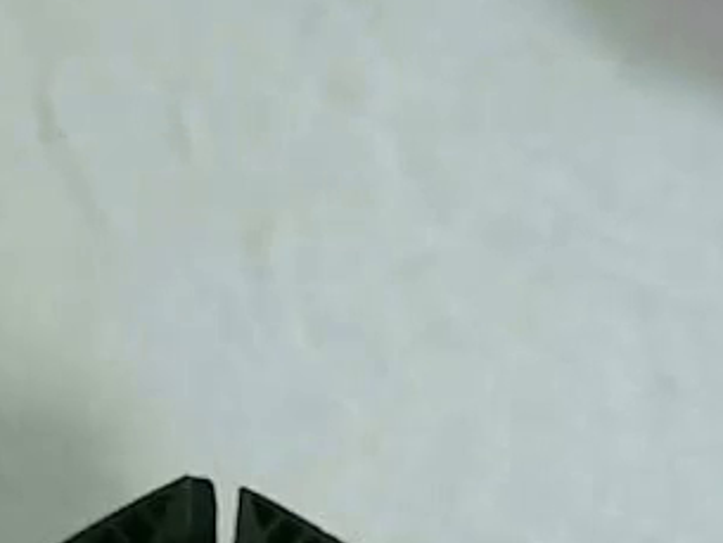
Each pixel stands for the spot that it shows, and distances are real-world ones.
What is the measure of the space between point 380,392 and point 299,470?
0.018 meters

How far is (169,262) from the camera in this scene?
161mm

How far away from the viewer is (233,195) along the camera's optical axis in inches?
6.62

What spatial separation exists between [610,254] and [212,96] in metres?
0.072

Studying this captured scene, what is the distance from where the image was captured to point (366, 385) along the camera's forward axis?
0.164 meters

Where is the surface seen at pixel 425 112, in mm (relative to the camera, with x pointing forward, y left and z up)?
(184, -11, 27)

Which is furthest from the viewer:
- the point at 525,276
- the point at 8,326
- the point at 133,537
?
the point at 525,276

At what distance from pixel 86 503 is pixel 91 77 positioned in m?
0.067

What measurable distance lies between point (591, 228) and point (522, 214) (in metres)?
0.013

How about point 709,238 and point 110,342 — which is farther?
point 709,238

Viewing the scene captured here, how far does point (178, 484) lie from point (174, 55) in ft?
0.248

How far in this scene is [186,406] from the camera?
0.154 metres

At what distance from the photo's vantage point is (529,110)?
191mm

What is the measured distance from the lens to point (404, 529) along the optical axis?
0.520 ft

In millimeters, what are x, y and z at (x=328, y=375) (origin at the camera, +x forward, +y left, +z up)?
(163, 5, -16)

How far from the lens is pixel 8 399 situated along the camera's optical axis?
0.481ft

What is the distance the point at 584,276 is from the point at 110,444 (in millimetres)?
84

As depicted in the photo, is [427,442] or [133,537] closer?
[133,537]

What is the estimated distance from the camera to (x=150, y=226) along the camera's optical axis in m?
0.162

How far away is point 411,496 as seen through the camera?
0.527 ft

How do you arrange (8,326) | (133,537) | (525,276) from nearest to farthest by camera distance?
(133,537), (8,326), (525,276)

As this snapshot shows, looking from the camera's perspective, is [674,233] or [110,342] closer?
[110,342]

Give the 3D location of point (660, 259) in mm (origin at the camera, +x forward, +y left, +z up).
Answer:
(189, -51, 2)
